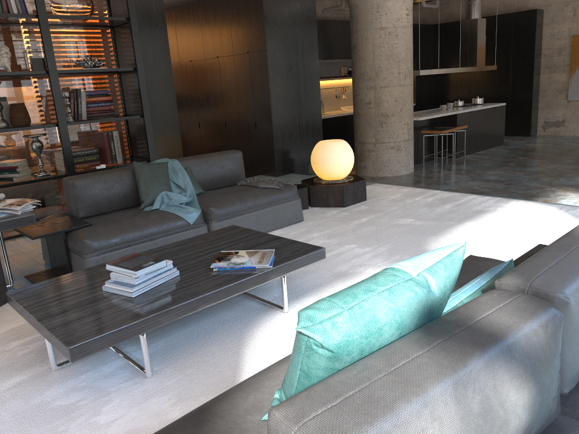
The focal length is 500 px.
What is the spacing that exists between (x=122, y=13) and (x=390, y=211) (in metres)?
3.66

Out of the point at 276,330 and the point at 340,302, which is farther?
the point at 276,330

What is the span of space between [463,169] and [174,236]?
6681mm

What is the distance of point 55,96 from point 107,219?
1.92 m

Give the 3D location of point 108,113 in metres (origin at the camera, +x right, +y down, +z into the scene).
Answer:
(-2.04, -1.17, 5.64)

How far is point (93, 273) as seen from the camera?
9.23 ft

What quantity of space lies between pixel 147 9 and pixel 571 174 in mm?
6779

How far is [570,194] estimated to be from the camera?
22.3 ft

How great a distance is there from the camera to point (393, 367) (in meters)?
1.04

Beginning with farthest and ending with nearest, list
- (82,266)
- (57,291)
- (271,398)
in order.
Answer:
(82,266), (57,291), (271,398)

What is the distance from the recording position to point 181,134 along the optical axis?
872cm

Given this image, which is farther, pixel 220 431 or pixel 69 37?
pixel 69 37

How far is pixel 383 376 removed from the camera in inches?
39.8

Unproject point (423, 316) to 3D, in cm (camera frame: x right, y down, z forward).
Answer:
(33, 24, 122)

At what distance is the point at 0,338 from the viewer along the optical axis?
2809mm

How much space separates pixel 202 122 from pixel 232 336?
239 inches

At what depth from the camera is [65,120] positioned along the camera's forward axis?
502 centimetres

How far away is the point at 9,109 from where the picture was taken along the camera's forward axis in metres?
5.14

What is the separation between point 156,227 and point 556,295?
291cm

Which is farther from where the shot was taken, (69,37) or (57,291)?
(69,37)

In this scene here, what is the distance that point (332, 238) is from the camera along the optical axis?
415 centimetres

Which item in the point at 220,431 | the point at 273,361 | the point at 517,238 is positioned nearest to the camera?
the point at 220,431

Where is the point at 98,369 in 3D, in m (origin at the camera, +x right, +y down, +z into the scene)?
(-0.91, 0.73, 2.39)
